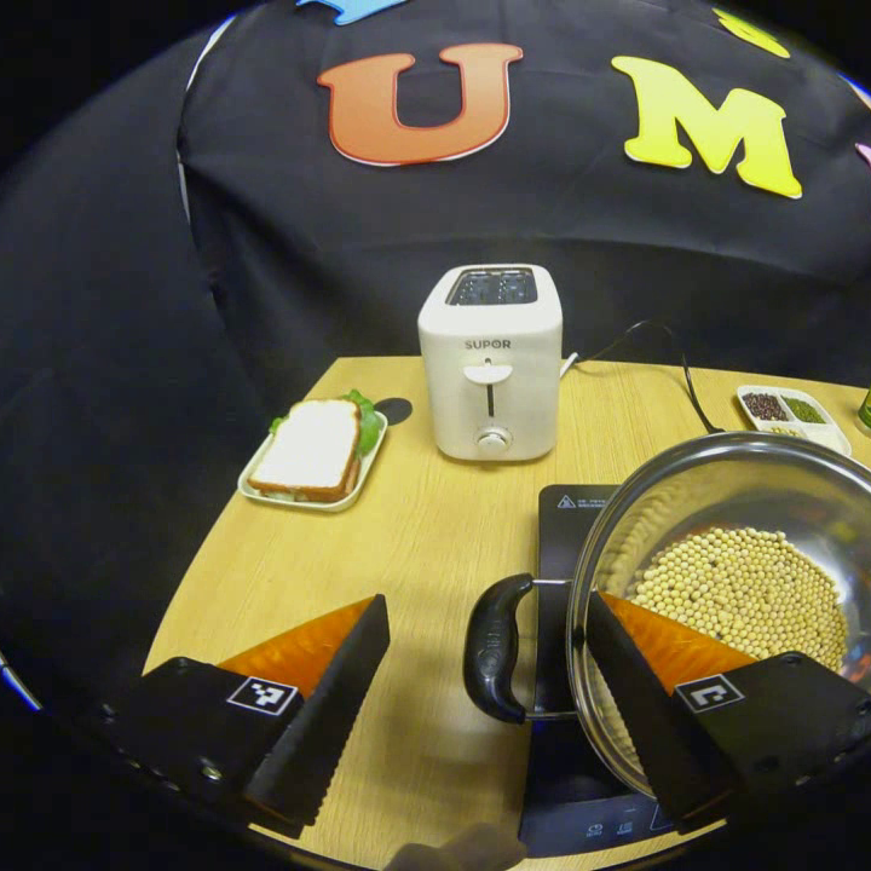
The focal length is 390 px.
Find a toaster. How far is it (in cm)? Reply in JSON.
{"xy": [489, 322], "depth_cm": 28.0}
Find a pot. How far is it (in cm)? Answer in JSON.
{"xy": [736, 479], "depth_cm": 21.1}
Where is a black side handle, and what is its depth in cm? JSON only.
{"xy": [494, 624], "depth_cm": 14.6}
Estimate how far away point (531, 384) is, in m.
0.30
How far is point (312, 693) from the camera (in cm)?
7.1
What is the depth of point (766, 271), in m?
0.47
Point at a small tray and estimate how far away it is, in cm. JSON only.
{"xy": [365, 463], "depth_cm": 35.2}
